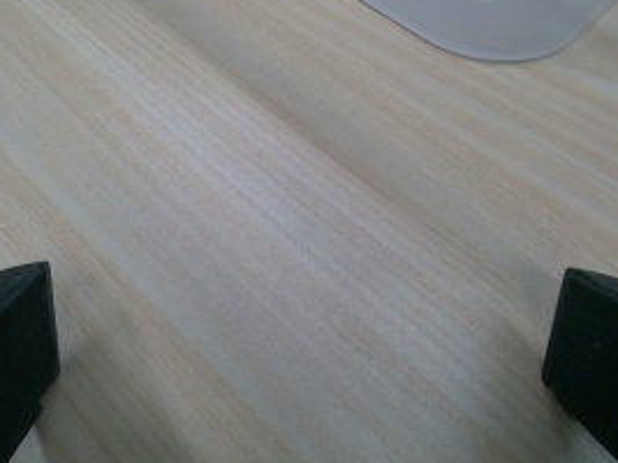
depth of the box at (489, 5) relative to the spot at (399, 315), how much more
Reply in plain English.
About 4.8 cm.

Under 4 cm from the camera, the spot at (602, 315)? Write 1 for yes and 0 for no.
0

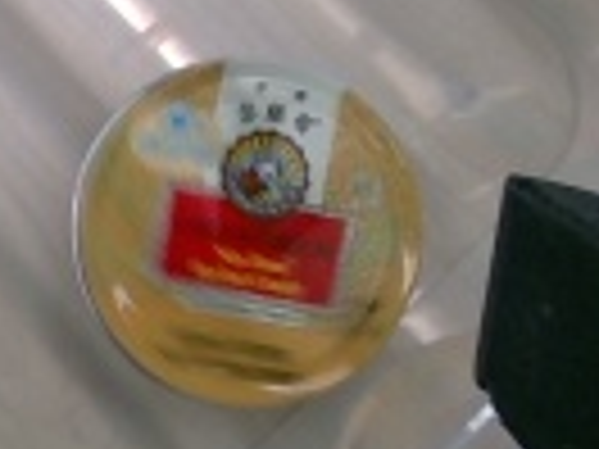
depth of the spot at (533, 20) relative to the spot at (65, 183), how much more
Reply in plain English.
About 3.6 cm.

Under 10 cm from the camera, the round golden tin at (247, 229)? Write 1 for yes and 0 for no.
0

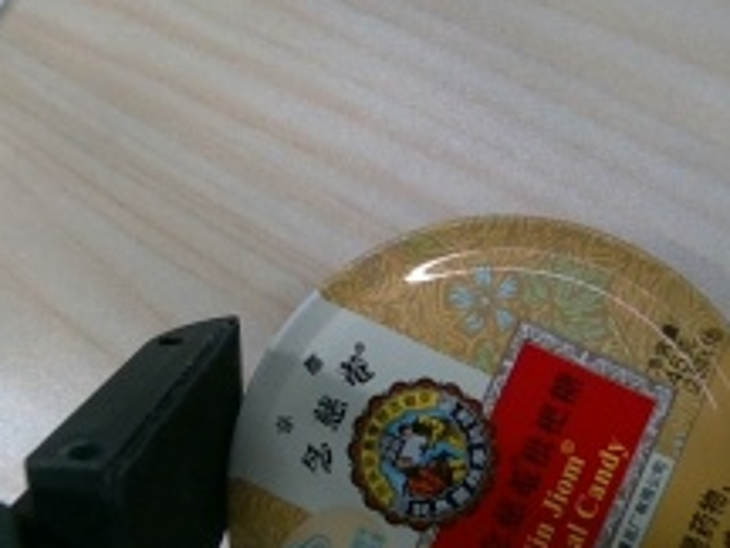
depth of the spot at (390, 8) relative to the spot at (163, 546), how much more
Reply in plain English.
About 5.5 cm.

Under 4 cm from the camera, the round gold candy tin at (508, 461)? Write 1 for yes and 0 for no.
0

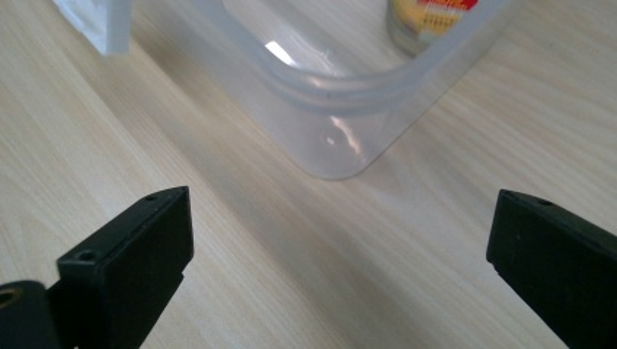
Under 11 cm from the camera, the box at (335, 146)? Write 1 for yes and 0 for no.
0

